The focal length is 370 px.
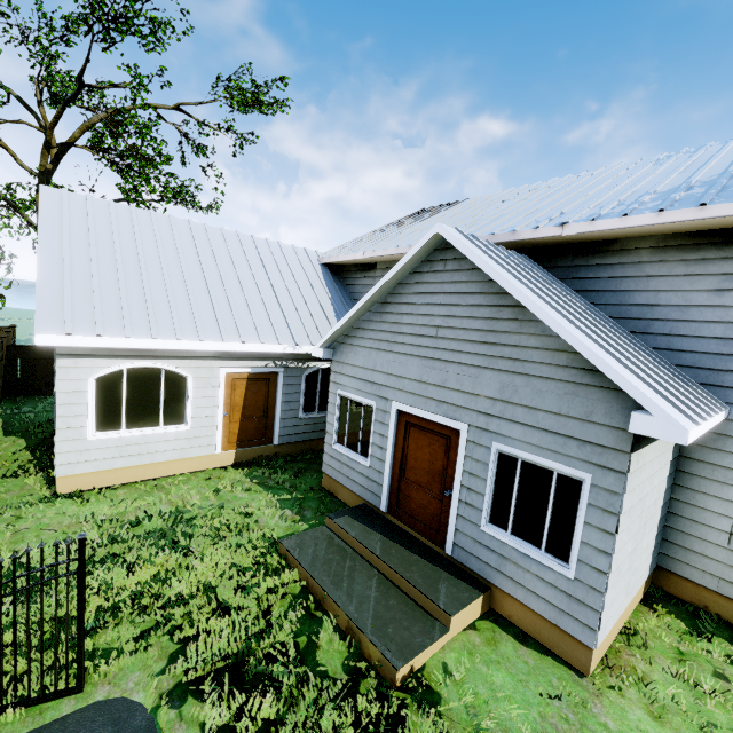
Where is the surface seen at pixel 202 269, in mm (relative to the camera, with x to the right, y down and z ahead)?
(-4428, -2608, 9875)

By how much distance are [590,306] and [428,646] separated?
20.0 ft

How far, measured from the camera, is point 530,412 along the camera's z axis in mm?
5078

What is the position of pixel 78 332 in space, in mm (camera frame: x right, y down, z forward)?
(-5468, -641, 6957)

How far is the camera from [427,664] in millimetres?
4617

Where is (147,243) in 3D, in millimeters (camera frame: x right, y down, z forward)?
(-5634, -3163, 9414)

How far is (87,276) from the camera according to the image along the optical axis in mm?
7852

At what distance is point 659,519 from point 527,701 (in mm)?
3583

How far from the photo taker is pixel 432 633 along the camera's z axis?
4836mm

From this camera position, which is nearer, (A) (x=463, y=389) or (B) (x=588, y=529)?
(B) (x=588, y=529)

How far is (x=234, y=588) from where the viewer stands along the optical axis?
5.64 m

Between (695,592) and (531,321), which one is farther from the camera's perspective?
(695,592)

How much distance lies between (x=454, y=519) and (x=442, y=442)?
4.07 ft

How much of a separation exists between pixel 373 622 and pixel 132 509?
206 inches

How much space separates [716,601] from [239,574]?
301 inches

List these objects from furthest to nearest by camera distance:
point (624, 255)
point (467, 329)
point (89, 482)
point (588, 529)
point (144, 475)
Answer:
point (144, 475)
point (89, 482)
point (624, 255)
point (467, 329)
point (588, 529)

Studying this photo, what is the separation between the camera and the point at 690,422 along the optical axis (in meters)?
3.86

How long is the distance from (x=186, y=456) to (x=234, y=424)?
1350 millimetres

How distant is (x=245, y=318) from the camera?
376 inches

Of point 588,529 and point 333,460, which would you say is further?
point 333,460

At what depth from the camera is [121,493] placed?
7902mm

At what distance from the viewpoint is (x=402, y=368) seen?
6941 millimetres

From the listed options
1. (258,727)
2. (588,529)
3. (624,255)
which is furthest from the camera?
(624,255)
